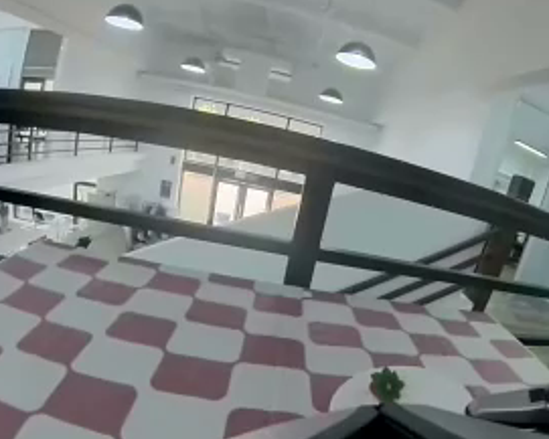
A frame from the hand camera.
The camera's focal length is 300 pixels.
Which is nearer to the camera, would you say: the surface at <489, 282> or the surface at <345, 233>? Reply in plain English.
Closer: the surface at <489, 282>
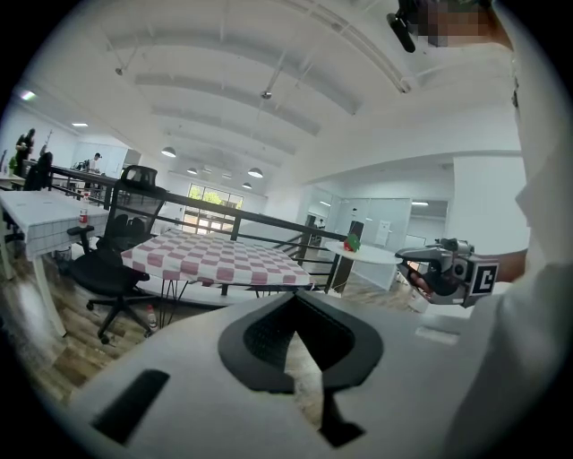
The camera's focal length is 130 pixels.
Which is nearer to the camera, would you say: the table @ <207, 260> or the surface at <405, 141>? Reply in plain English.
Closer: the table @ <207, 260>
